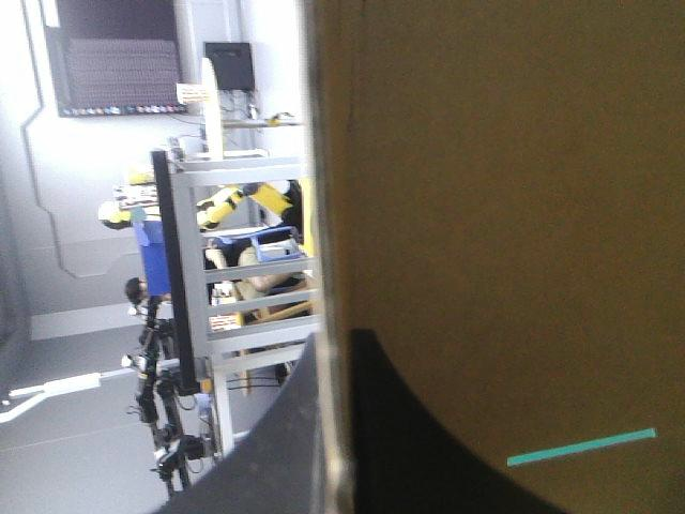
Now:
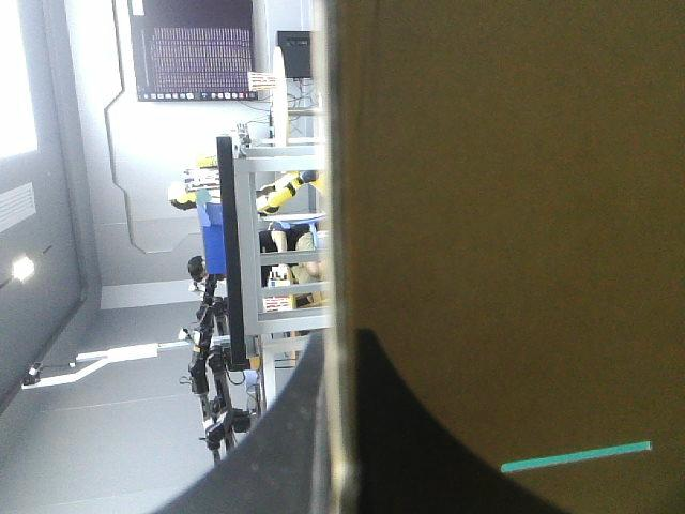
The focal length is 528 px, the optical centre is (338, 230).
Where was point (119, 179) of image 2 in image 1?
[43, 200]
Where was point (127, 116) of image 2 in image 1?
[49, 133]
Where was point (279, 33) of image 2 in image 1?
[206, 45]
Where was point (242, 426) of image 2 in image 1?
[195, 453]
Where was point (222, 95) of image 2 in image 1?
[149, 109]
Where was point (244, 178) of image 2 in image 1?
[183, 193]
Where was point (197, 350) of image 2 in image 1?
[143, 377]
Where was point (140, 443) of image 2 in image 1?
[86, 480]
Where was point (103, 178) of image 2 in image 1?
[25, 201]
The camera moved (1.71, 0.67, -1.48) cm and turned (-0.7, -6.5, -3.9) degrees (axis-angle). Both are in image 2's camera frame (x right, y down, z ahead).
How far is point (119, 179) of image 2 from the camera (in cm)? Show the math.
Same point in image 1: (43, 200)
Lens distortion: small
Corrected for the turn = (43, 200) rotated by (0.7, 6.5, 3.9) degrees = (120, 178)
Parallax in x = 120 - 119 = 1 px, too small to triangulate
Estimated depth ≈ 402.8 cm
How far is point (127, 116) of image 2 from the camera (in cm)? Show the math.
Same point in image 1: (49, 133)
Lens distortion: small
Corrected for the turn = (49, 133) rotated by (0.7, 6.5, 3.9) degrees = (129, 115)
Parallax in x = 129 - 127 = 2 px, too small to triangulate
Estimated depth ≈ 391.9 cm
